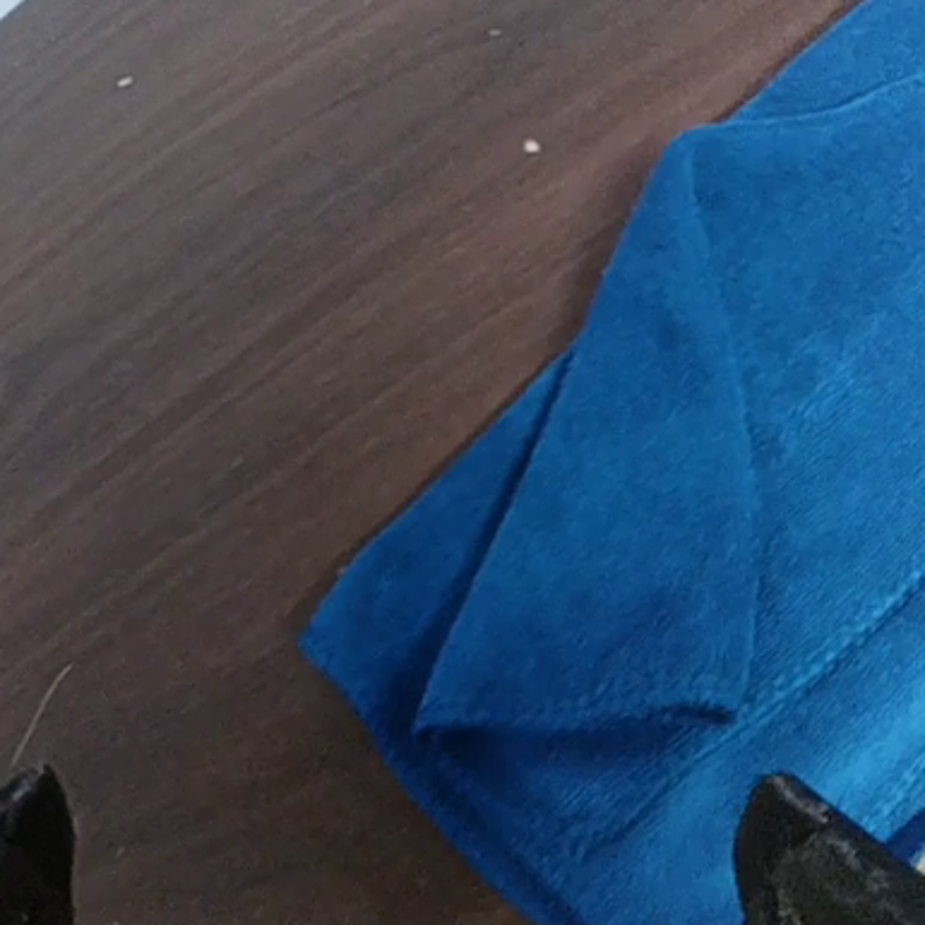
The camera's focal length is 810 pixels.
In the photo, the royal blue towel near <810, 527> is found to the right of the gripper.
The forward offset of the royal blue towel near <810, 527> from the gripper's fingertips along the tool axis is 2.8 in.
